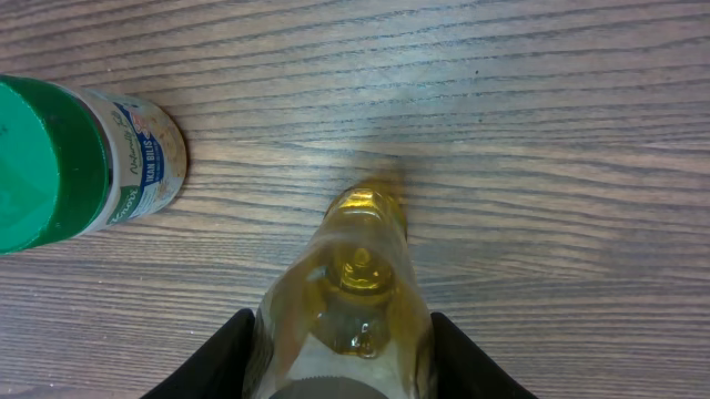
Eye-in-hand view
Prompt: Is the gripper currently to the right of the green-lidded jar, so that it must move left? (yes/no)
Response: yes

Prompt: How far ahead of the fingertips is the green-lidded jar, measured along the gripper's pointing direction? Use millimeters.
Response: around 58 mm

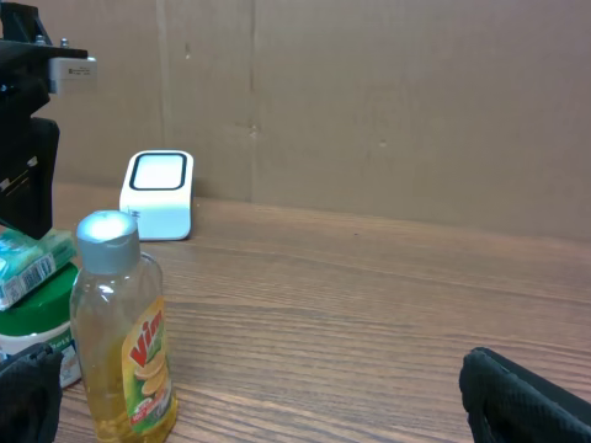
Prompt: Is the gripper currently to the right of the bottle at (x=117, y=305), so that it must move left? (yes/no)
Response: yes

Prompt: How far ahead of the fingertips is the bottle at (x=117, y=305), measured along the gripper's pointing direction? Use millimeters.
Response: around 104 mm

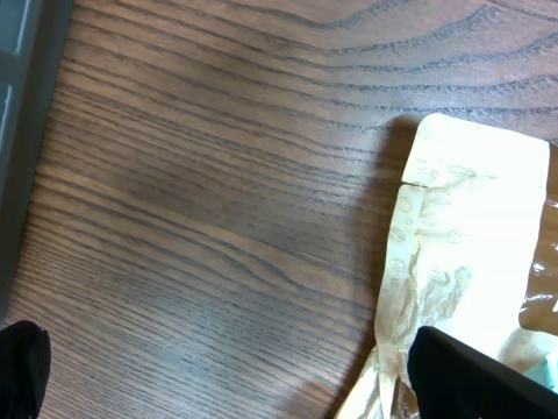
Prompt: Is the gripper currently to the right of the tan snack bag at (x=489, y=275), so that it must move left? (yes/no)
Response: no

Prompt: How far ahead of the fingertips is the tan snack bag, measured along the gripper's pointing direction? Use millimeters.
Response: around 30 mm

